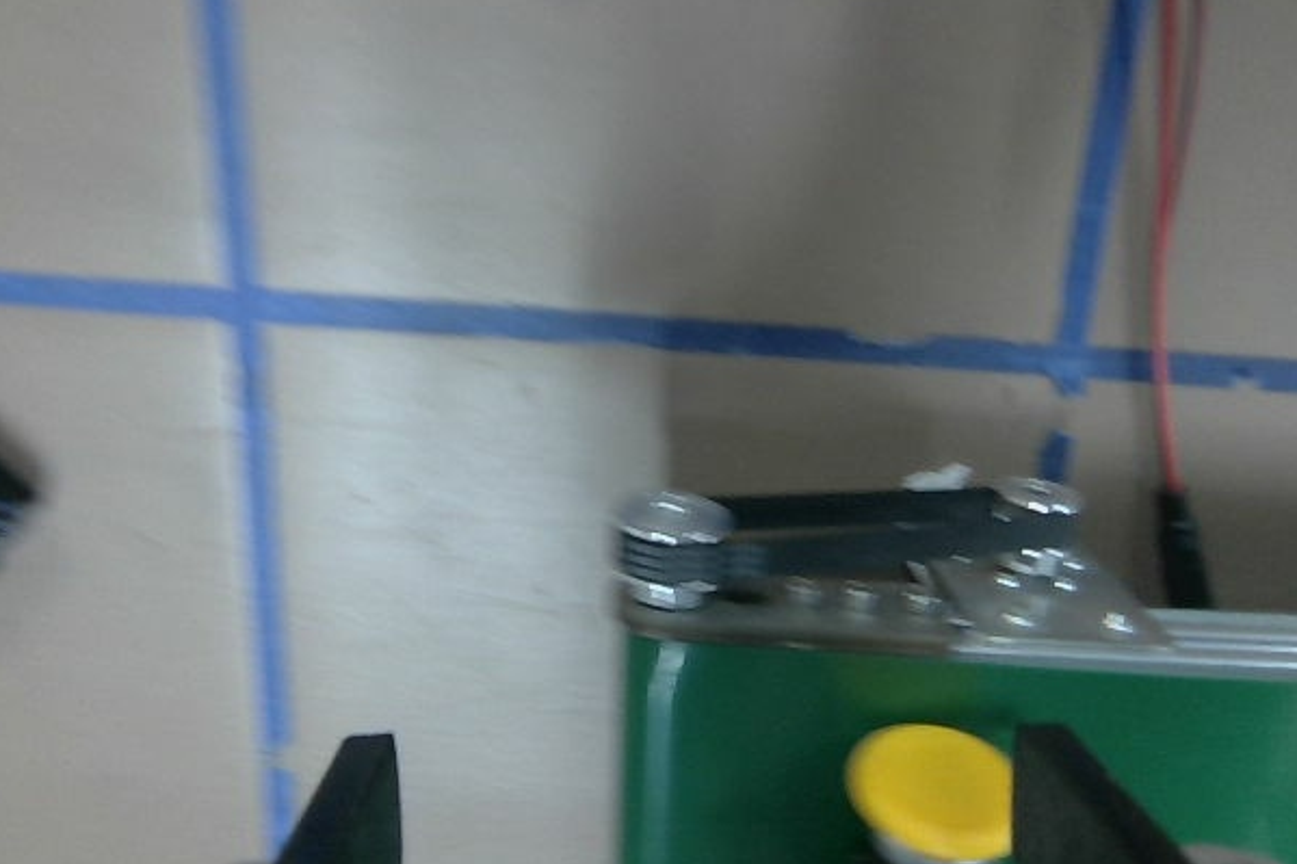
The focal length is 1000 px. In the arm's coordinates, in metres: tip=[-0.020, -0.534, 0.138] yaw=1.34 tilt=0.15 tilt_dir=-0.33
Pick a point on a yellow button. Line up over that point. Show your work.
Yellow button: at (927, 787)
Going straight down, the gripper lands at: (677, 552)
Gap right in the picture ≈ 0.057 m
Gap up in the picture ≈ -0.055 m
Picture right, in the arm's axes = (cos(yaw), sin(yaw)) = (cos(1.34), sin(1.34)) = (0.229, 0.973)
Picture up, in the arm's axes = (-sin(yaw), cos(yaw)) = (-0.973, 0.229)
Move = gap right × picture right + gap up × picture up = 0.057 × (0.229, 0.973) + (-0.055) × (-0.973, 0.229) = (0.067, 0.043) m
New position = tip + move = (-0.020, -0.534) + (0.067, 0.043) = (0.047, -0.491) m
Length of the move = √(0.067² + 0.043²) = 0.080 m
Already lined up (within 0.02 m)? 0.080 ≥ 0.02, so no
